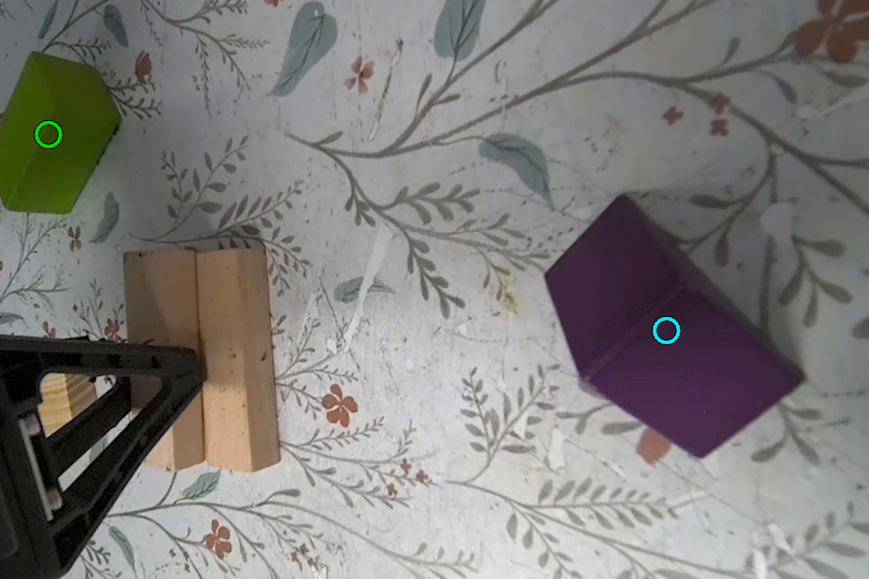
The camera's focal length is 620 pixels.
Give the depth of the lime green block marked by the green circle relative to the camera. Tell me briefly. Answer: It's roughly 25.7 cm from the lens.
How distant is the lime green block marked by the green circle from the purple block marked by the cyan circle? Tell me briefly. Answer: I get 24.8 cm.
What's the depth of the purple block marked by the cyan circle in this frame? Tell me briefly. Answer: Roughly 12.9 cm from the viewpoint.
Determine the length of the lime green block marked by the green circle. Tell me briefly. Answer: I'd guess 6.9 cm.
